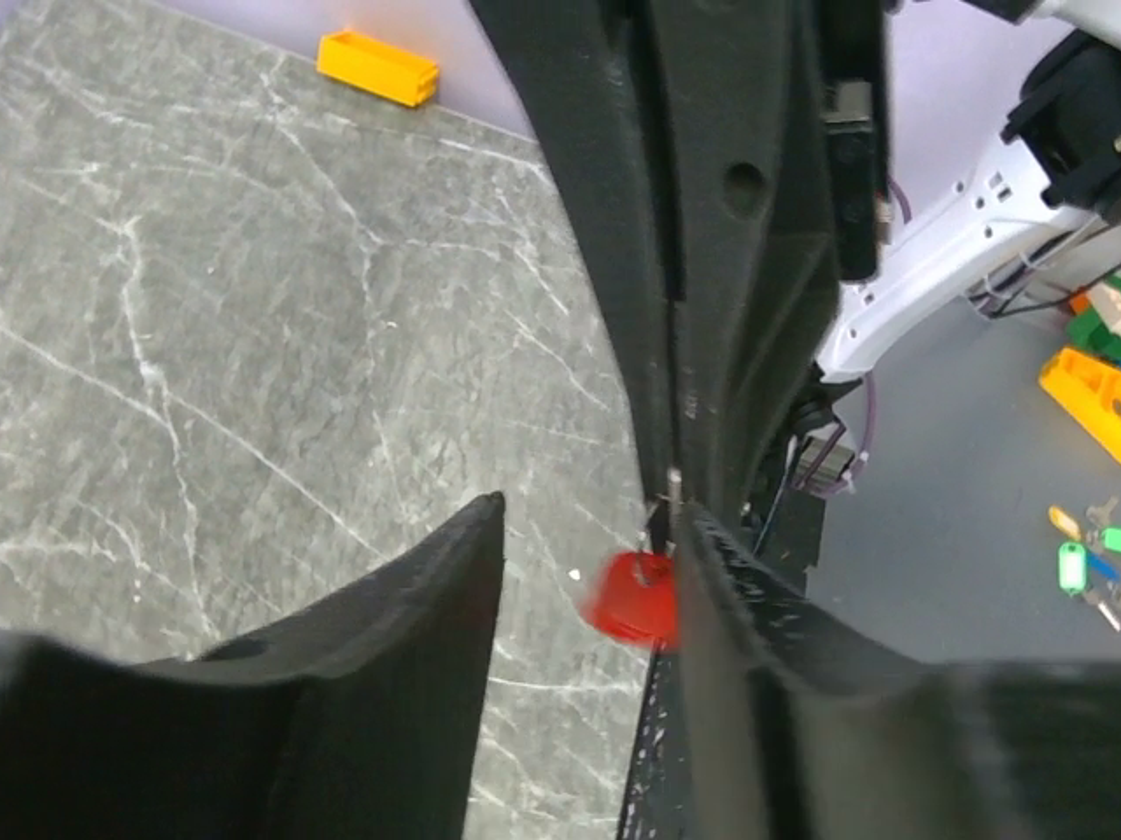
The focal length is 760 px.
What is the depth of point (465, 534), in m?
0.118
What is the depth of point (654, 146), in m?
0.134
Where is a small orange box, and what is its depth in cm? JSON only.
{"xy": [387, 70], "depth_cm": 73.5}
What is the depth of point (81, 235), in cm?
61.2
